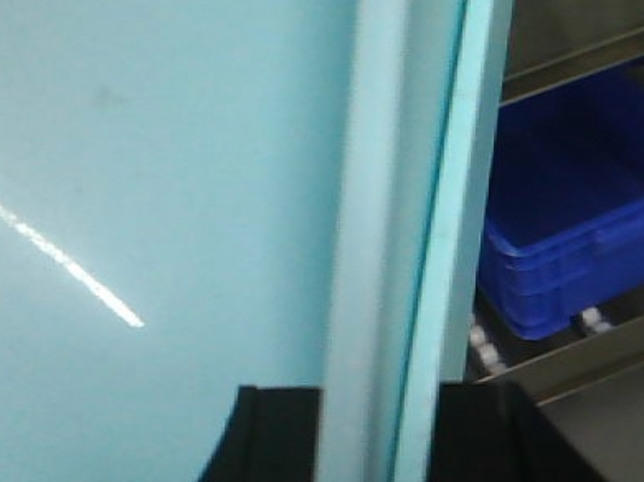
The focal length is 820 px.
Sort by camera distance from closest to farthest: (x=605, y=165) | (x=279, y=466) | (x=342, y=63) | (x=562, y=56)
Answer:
(x=279, y=466) < (x=342, y=63) < (x=562, y=56) < (x=605, y=165)

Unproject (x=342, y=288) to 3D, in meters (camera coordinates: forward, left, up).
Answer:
(0.097, -0.002, -0.006)

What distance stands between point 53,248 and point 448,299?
13.1cm

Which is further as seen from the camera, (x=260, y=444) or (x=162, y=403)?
(x=162, y=403)

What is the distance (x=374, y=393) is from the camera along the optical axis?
92 millimetres

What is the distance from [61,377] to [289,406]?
0.13m

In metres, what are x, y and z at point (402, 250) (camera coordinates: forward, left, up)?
(0.103, -0.010, -0.001)

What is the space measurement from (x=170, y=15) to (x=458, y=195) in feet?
0.37

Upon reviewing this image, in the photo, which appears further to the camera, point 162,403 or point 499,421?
point 162,403

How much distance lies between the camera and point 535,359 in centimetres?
104.1

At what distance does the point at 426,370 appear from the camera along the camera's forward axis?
0.10 meters

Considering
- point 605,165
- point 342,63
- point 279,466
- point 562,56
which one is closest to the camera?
point 279,466

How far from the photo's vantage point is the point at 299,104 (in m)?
0.20

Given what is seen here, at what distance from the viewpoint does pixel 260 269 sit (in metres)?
0.21

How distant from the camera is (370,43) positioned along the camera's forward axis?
3.80 inches

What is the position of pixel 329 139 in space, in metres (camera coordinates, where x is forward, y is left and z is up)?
(0.196, -0.002, 0.025)

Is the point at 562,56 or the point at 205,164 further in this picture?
the point at 562,56

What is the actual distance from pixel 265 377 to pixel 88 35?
9.5cm

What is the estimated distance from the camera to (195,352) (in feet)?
0.69

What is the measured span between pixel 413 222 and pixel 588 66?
595 millimetres

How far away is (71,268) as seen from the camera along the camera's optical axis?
211 mm

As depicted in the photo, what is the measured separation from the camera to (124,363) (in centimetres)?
21.3

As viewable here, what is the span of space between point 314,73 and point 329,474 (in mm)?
123
